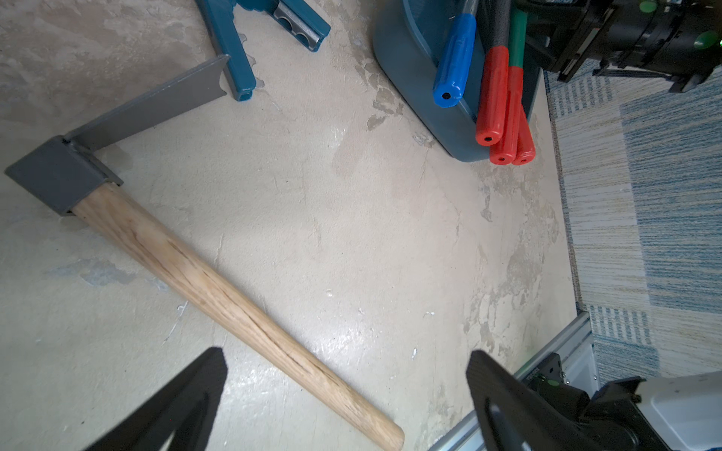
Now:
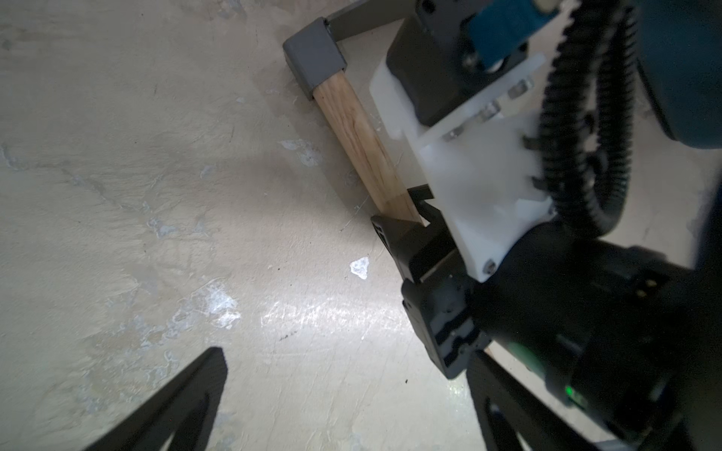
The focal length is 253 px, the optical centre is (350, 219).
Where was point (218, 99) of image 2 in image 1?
out of view
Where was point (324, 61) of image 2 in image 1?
[74, 181]
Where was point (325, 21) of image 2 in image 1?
[64, 140]
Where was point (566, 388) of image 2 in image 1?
moved
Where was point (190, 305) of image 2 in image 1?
out of view
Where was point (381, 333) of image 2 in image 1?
[246, 426]
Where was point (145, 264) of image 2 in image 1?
out of view
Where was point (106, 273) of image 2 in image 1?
out of view
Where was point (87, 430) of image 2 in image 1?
out of view
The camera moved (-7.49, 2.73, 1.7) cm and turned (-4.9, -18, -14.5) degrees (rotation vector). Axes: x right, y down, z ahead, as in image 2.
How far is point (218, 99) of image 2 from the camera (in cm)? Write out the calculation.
Match in image 1: out of view, so can't triangulate
Depth ~ 17.0 cm
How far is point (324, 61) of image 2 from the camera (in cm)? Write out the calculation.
Match in image 1: (74, 181)
Lens distortion: small, but non-square pixels can throw off triangulation
Depth ~ 15.5 cm
